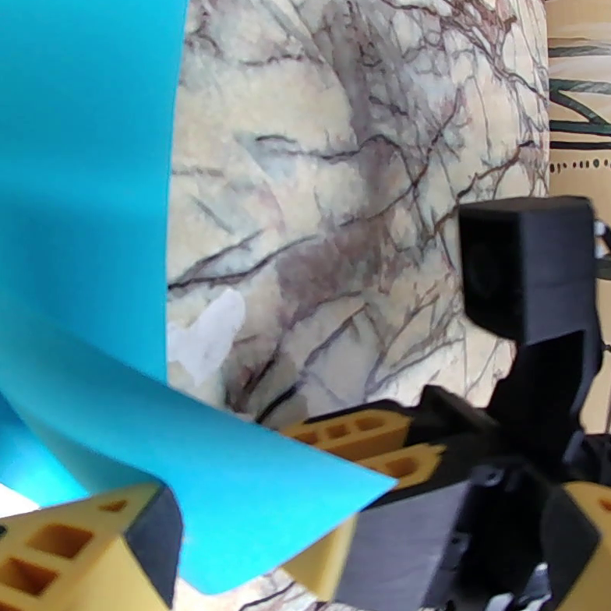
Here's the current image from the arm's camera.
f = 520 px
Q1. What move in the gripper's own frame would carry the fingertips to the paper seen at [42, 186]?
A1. 0.066 m left, 0.051 m up and 0.040 m forward, relative to the hand.

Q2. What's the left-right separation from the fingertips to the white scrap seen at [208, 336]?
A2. Close to 0.039 m left.

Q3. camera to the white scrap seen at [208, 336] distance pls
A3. Its depth is about 0.152 m.

